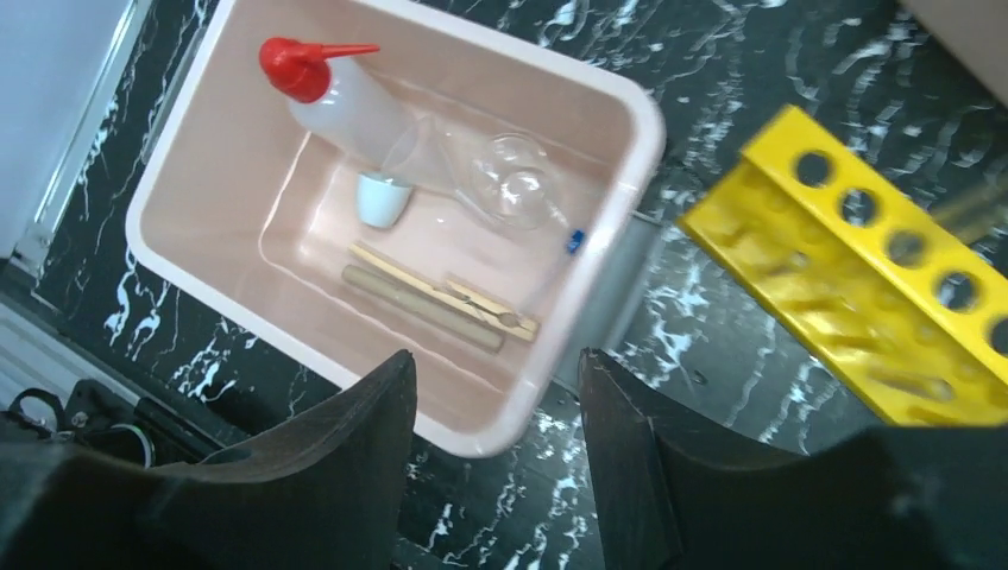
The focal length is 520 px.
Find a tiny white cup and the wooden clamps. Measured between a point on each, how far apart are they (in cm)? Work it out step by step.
Tiny white cup: pixel (380, 198), depth ~ 41.4 cm
Wooden clamps: pixel (473, 308), depth ~ 41.5 cm
Gap across the image ~ 11.5 cm
Depth gap = 41.5 - 41.4 = 0.1 cm
Straight-line distance = sqrt(gap across the image**2 + depth gap**2) = sqrt(11.5**2 + 0.1**2) = 11.5 cm
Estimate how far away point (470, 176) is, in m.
0.431
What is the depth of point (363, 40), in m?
0.360
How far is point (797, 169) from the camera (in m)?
0.346
